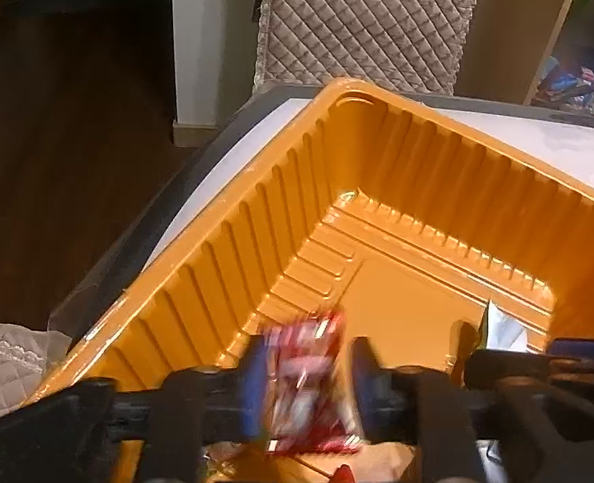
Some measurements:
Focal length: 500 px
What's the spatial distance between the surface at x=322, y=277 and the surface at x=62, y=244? In the real scene, the surface at x=322, y=277 and the surface at x=62, y=244 are separated by 1098 mm, point to point.
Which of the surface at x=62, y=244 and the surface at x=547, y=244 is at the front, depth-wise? Comparing the surface at x=62, y=244 with the surface at x=547, y=244, the nearer to the camera is the surface at x=547, y=244.
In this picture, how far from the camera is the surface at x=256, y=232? From the lens, the surface at x=256, y=232 is about 246 mm away.
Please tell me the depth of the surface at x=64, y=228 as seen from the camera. From where the picture was taken, the surface at x=64, y=228 is about 1222 mm away.
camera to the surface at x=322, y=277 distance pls The camera is separated from the surface at x=322, y=277 by 284 mm.
